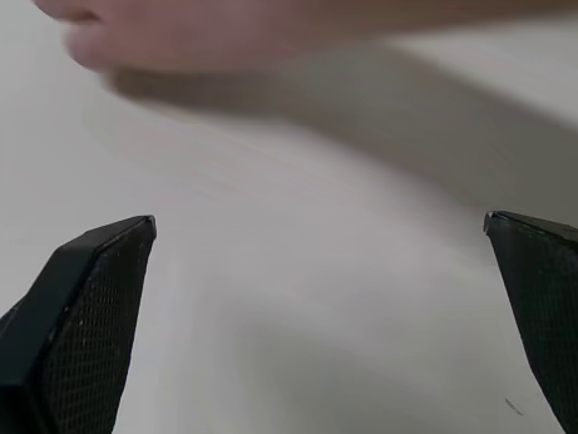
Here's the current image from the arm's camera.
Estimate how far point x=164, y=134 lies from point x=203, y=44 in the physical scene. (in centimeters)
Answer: ~6.6 centimeters
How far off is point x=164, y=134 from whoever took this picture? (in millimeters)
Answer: ~202 millimeters
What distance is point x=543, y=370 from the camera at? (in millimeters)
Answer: ~85 millimeters
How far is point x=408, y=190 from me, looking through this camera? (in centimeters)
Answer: ~19.6 centimeters
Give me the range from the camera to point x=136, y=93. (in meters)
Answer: ~0.209 meters
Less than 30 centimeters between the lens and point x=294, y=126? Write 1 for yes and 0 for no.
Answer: 1
